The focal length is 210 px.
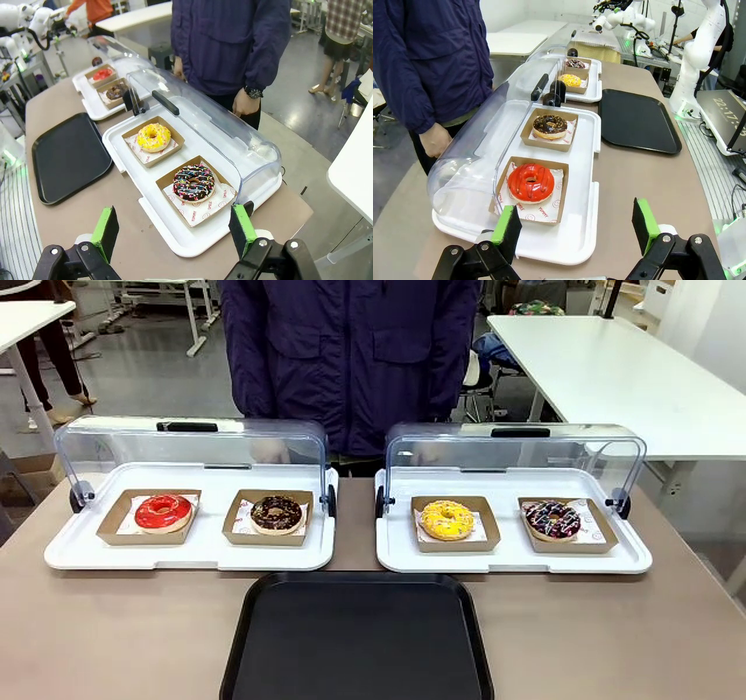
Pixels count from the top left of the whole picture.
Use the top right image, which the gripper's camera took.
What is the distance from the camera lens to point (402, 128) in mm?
1873

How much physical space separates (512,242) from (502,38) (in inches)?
63.97

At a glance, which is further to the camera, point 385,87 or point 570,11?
point 570,11

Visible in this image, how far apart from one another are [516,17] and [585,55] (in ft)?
4.182

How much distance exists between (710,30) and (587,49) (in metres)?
1.168

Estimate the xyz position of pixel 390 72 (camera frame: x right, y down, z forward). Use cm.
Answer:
(-40.8, -16.9, 37.4)

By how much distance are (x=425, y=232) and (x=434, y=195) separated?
1.177m

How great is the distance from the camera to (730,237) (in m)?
0.435

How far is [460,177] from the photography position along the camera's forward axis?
25.3 centimetres

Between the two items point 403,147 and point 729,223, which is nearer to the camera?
point 729,223

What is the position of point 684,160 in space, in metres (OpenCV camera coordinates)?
(0.359, 0.050, 0.529)

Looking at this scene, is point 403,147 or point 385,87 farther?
point 403,147

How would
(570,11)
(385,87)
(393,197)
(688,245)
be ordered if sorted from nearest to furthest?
(688,245)
(385,87)
(393,197)
(570,11)

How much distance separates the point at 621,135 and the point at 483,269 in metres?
0.564

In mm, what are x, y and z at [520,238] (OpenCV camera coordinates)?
(-70, 171, 351)

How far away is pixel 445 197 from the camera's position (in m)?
0.295

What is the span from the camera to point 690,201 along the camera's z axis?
42.5 cm

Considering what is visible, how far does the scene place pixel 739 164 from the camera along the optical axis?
0.736 meters

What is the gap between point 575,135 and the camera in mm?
584

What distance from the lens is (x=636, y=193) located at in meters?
0.442

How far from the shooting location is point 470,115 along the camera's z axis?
66.4 centimetres

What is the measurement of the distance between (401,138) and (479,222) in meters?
2.043

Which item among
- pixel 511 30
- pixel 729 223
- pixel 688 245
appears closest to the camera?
pixel 688 245
